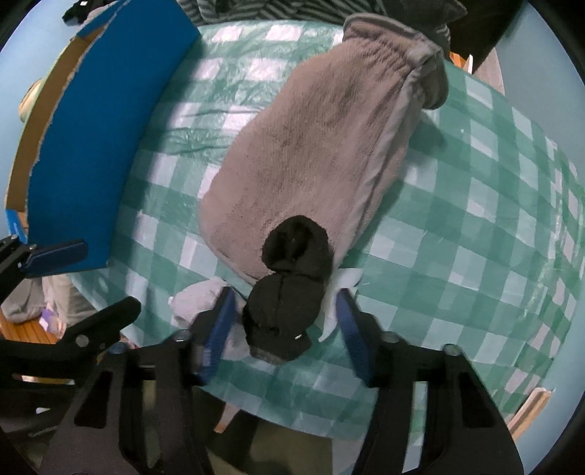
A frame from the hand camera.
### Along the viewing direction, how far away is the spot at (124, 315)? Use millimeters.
97 mm.

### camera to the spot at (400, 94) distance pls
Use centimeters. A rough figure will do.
10 cm.

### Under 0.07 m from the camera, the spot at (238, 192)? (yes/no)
No.

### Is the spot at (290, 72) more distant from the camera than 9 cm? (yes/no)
Yes.

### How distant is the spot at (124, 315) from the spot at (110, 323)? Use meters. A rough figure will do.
0.01 m.

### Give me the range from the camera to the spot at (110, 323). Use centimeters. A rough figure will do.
9 cm.

